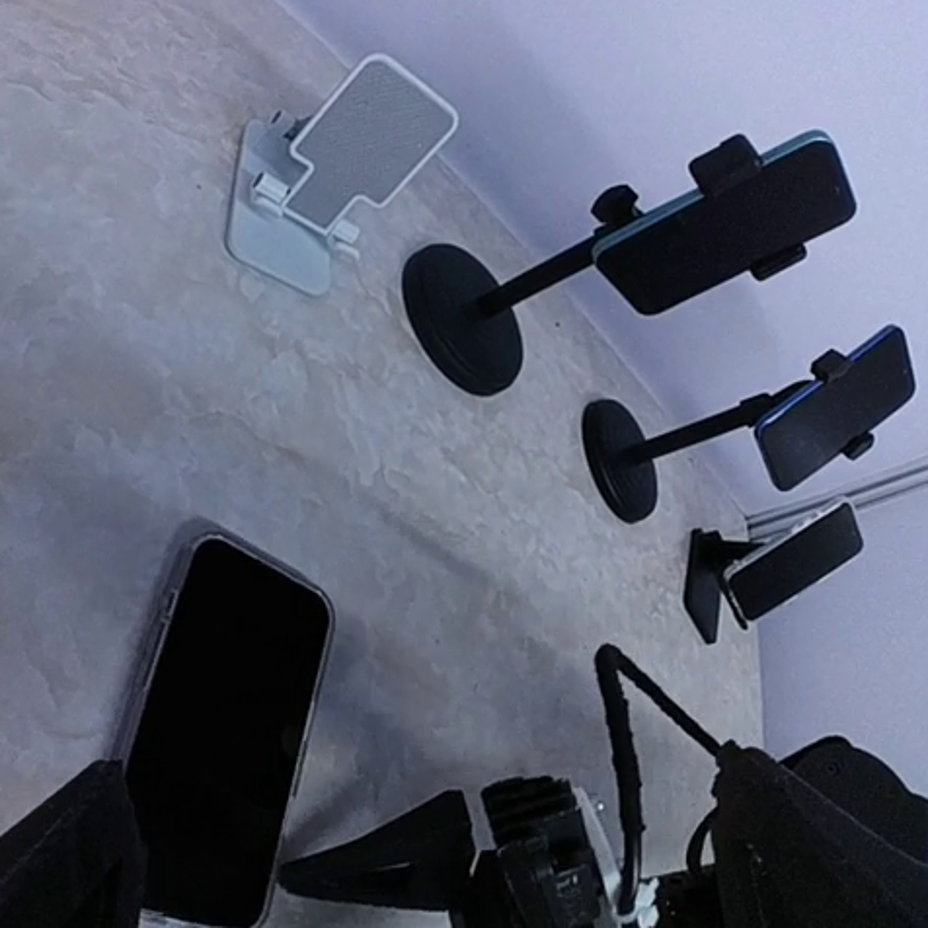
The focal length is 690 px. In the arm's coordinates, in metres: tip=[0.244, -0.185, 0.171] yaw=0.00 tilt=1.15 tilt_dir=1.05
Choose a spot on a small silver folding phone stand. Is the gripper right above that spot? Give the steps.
Small silver folding phone stand: at (305, 168)
Spot straight below the gripper: (57, 768)
Error right in the picture ≈ 0.049 m
Error up in the picture ≈ 0.280 m
Picture right, in the arm's axes = (cos(yaw), sin(yaw)) = (cos(0.00), sin(0.00)) = (1.000, 0.000)
Picture up, in the arm's axes = (-sin(yaw), cos(yaw)) = (0.000, 1.000)
Move = error right × picture right + error up × picture up = 0.049 × (1.000, 0.000) + 0.280 × (0.000, 1.000) = (0.049, 0.280) m
New position = tip + move = (0.244, -0.185) + (0.049, 0.280) = (0.293, 0.095) m
Length of the move = √(0.049² + 0.280²) = 0.284 m
Lined up (within 0.02 m)? 0.284 ≥ 0.02, so no
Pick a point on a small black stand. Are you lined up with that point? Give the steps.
Small black stand: at (464, 324)
Spot straight below the gripper: (57, 768)
Error right in the picture ≈ 0.209 m
Error up in the picture ≈ 0.283 m
Picture right, in the arm's axes = (cos(yaw), sin(yaw)) = (cos(0.00), sin(0.00)) = (1.000, 0.000)
Picture up, in the arm's axes = (-sin(yaw), cos(yaw)) = (0.000, 1.000)
Move = error right × picture right + error up × picture up = 0.209 × (1.000, 0.000) + 0.283 × (0.000, 1.000) = (0.209, 0.283) m
New position = tip + move = (0.244, -0.185) + (0.209, 0.283) = (0.453, 0.098) m
Length of the move = √(0.209² + 0.283²) = 0.352 m
Lined up (within 0.02 m)? 0.352 ≥ 0.02, so no
